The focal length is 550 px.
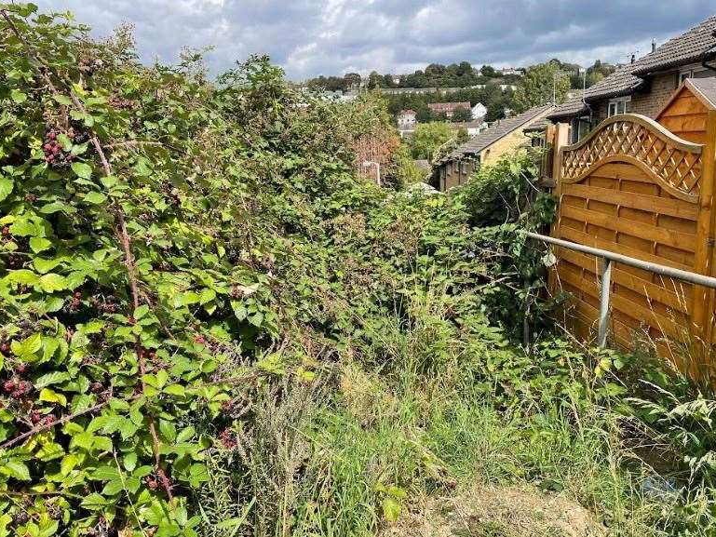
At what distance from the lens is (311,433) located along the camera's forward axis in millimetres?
2484

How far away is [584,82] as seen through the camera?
23.8 m

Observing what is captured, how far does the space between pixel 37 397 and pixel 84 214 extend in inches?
26.8

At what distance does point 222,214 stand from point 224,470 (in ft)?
4.52

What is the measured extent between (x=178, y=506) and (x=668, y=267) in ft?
8.58

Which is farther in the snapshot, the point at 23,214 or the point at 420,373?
the point at 420,373

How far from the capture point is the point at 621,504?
224cm

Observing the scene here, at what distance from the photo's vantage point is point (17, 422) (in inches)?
66.8

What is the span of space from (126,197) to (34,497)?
1144 millimetres

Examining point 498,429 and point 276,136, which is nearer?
point 498,429

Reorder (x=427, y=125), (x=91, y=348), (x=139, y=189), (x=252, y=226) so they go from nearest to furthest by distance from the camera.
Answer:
(x=91, y=348) → (x=139, y=189) → (x=252, y=226) → (x=427, y=125)

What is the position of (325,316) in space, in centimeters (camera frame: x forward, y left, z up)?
(394, 23, -35)

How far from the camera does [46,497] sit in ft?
5.68

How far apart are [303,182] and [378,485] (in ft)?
12.2

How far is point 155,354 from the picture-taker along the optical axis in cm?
194

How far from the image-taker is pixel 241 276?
8.67 ft

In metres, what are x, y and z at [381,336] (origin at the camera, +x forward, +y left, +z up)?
(3.78, -0.16, -0.47)

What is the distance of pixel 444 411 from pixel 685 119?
2.33 meters

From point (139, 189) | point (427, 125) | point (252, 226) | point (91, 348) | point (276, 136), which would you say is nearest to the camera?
point (91, 348)

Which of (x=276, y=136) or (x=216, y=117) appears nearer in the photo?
(x=216, y=117)

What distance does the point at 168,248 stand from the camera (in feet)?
8.31

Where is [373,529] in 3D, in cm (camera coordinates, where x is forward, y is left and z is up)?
(222, -6, -105)

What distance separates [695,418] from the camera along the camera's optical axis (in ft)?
8.20
